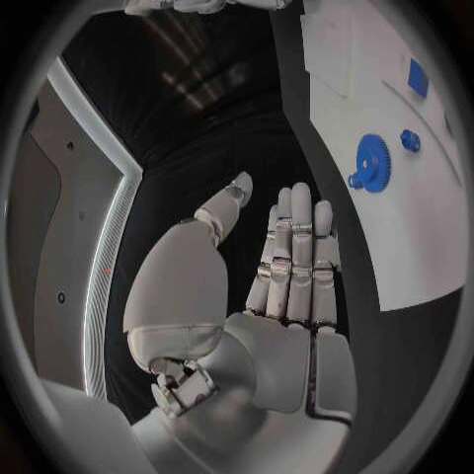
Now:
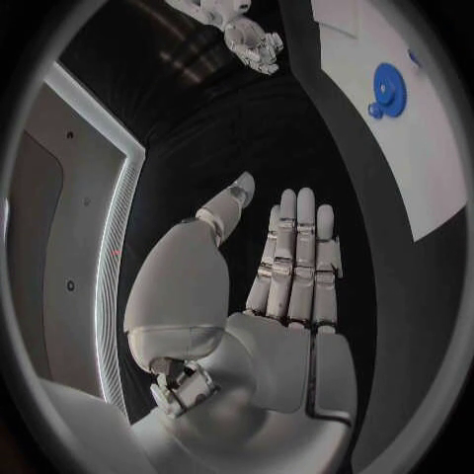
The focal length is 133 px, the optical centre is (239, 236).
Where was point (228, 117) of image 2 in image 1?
[225, 149]
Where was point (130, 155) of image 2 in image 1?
[127, 174]
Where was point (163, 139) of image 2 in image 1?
[161, 162]
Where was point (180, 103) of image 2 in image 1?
[179, 128]
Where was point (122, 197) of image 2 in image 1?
[117, 215]
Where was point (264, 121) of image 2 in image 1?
[260, 159]
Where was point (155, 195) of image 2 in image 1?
[149, 220]
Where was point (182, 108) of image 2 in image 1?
[181, 133]
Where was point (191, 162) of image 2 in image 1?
[185, 193]
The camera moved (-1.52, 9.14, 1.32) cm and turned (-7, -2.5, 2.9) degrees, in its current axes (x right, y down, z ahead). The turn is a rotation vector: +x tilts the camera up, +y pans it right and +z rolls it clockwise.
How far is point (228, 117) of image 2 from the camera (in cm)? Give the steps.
In image 1: (225, 149)
Lens distortion: too large to triangulate
Depth ≈ 86.6 cm
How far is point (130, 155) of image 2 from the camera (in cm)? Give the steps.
In image 1: (127, 174)
Lens distortion: too large to triangulate
Depth ≈ 108.0 cm
